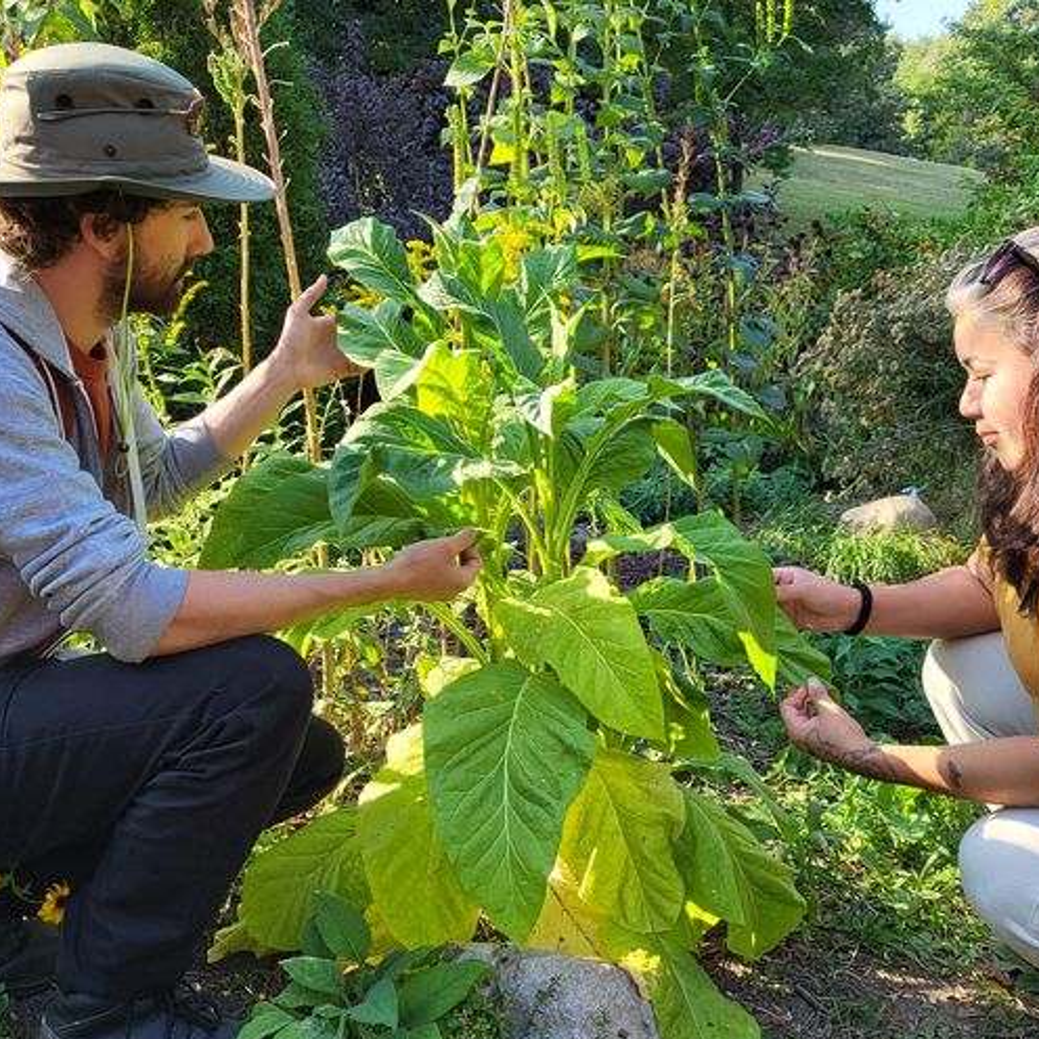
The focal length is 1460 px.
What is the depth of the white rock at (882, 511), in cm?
489.5
